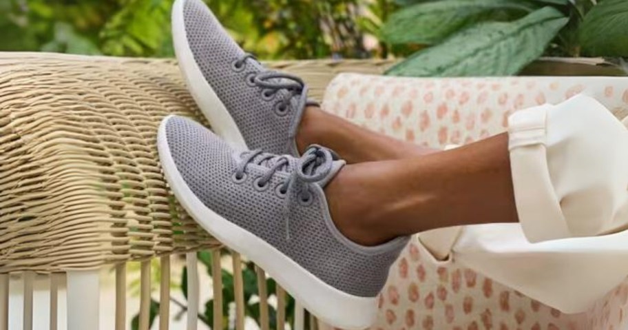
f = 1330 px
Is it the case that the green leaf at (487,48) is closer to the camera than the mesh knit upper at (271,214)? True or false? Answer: false
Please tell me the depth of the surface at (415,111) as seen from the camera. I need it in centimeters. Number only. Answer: 145.5
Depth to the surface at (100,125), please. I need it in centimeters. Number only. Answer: 122.5
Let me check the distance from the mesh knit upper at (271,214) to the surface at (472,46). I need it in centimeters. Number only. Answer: 44.3
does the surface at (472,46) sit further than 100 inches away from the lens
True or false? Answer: false
